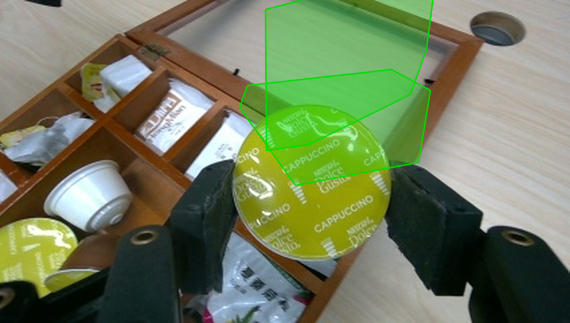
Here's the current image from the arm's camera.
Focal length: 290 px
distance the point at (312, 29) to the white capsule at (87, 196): 254 mm.
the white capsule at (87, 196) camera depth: 188 mm.
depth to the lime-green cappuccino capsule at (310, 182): 85 mm.
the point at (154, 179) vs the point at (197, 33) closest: The point at (154, 179).
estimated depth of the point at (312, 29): 305 mm.
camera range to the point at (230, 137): 202 mm.
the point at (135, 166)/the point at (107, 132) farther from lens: The point at (135, 166).
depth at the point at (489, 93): 254 mm.
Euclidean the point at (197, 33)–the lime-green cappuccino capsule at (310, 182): 293 mm.
